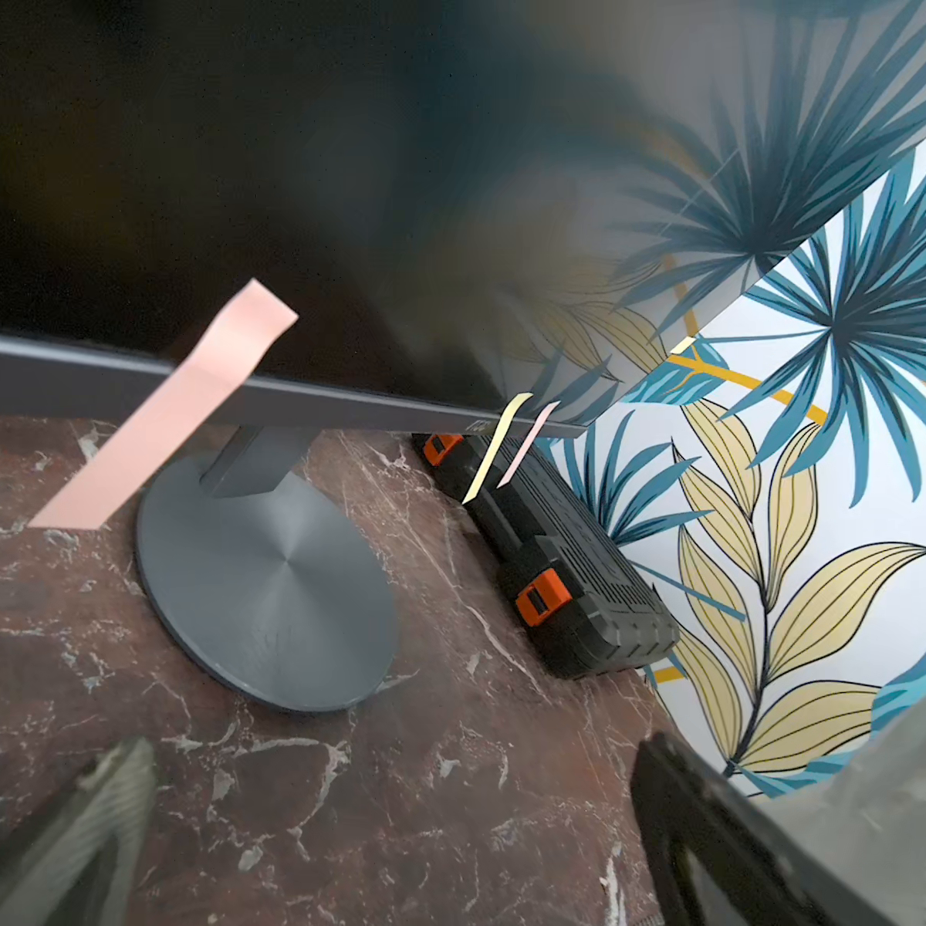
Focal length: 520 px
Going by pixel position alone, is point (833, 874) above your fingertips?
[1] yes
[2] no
2
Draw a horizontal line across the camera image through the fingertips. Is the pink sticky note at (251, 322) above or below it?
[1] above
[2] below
1
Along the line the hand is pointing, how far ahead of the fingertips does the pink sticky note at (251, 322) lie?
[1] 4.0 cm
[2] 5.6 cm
2
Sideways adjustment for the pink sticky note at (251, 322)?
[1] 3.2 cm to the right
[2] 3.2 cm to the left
2
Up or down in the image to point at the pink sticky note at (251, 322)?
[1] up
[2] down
1
